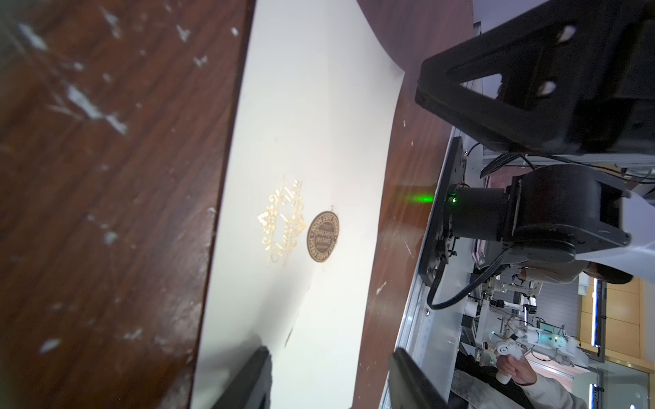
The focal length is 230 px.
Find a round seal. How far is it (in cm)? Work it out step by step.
Position in the image: (322, 236)
Endpoints: (316, 261), (328, 211)
Size in the image = √((328 − 316)² + (261 − 211)²) = 51 px
True size ≈ 2.5 cm
Depth = focal length × true size / size in the image = 230 × 2.5 / 51 = 11.3 cm
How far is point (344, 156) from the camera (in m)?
0.123
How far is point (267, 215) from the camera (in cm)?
9.0
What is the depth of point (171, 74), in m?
0.062
